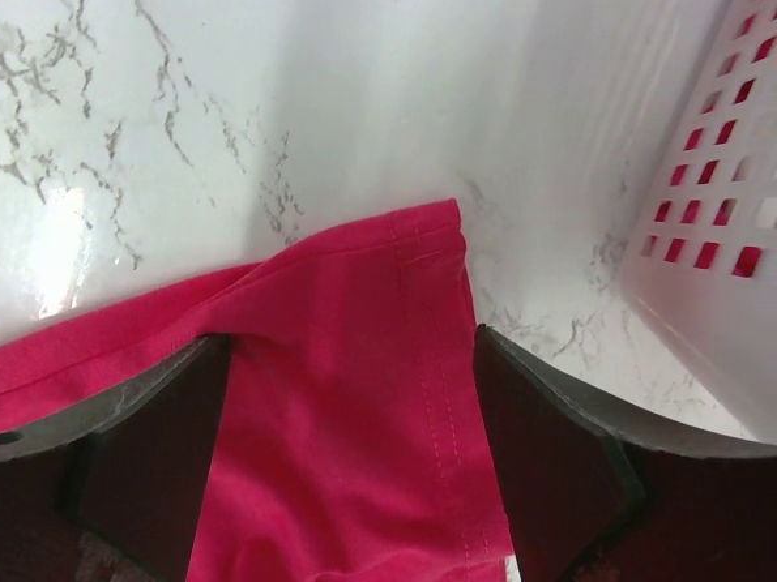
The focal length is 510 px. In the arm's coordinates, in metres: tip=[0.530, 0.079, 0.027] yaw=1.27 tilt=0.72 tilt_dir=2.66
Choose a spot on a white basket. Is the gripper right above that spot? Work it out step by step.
White basket: pixel (700, 265)
Where the gripper would land: (347, 335)
Offset right in the picture ~ 0.081 m
Offset up in the picture ~ 0.024 m
Picture right, in the arm's axes = (cos(yaw), sin(yaw)) = (cos(1.27), sin(1.27)) = (0.296, 0.955)
Picture up, in the arm's axes = (-sin(yaw), cos(yaw)) = (-0.955, 0.296)
Move = offset right * picture right + offset up * picture up = 0.081 * (0.296, 0.955) + 0.024 * (-0.955, 0.296) = (0.001, 0.084) m
Target = tip + move = (0.530, 0.079) + (0.001, 0.084) = (0.531, 0.163) m
Length of the move = sqrt(0.001**2 + 0.084**2) = 0.084 m
Lined up (within 0.02 m)? 0.084 >= 0.02, so no
